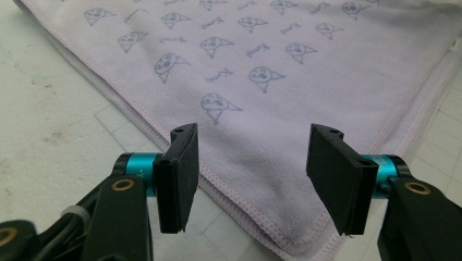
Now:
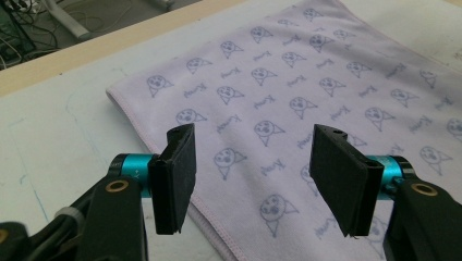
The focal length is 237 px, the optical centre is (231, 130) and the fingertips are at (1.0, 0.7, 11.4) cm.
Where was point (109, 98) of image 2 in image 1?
[16, 3]
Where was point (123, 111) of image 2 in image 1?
[31, 12]
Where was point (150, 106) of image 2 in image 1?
[59, 6]
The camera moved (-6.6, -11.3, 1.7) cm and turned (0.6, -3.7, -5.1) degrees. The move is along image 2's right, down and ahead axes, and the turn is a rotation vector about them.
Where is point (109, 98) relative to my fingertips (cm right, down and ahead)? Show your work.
Match in image 1: (16, 3)
Lens distortion: small
Corrected for the turn = (16, 3) rotated by (-0.6, 3.7, 5.1) degrees = (55, -4)
Disparity in y = -4 − 98 = -102 px
Pixels from centre = -4 − 130 = -134 px
Depth = (focal length × move down − pixels from centre × move ahead) ÷ disparity = (237 × (-11.3) − (-134) × 1.7) ÷ (-102) = (-2678.1 − (-227.8)) ÷ (-102) = -2450.3 ÷ (-102) = 24.0 cm
Right of the camera = (x − centre x) × depth ÷ focal length = (109 − 231) × 24.0 ÷ 237 = -12.4 cm
Down from the camera = (y − centre y) × depth ÷ focal length = (98 − 130) × 24.0 ÷ 237 = -3.2 cm
Offset = (right, down, depth) − fingertips = (-12.4, -3.2, 24.0) − (1.0, 0.7, 11.4) = (-13.4, -3.9, 12.6) cm
Between the fingers? no
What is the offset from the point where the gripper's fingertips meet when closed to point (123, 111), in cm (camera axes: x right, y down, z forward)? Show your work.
Match in image 1: (31, 12)
Lens distortion: small
Corrected for the turn = (31, 12) rotated by (-0.6, 3.7, 5.1) degrees = (67, 5)
Disparity in y = 5 − 111 = -106 px
Pixels from centre = 5 − 130 = -125 px
Depth = (focal length × move down − pixels from centre × move ahead) ÷ disparity = (237 × (-11.3) − (-125) × 1.7) ÷ (-106) = (-2678.1 − (-212.5)) ÷ (-106) = -2465.6 ÷ (-106) = 23.3 cm
Right of the camera = (x − centre x) × depth ÷ focal length = (123 − 231) × 23.3 ÷ 237 = -10.6 cm
Down from the camera = (y − centre y) × depth ÷ focal length = (111 − 130) × 23.3 ÷ 237 = -1.9 cm
Offset = (right, down, depth) − fingertips = (-10.6, -1.9, 23.3) − (1.0, 0.7, 11.4) = (-11.6, -2.6, 11.9) cm
Between the fingers? no
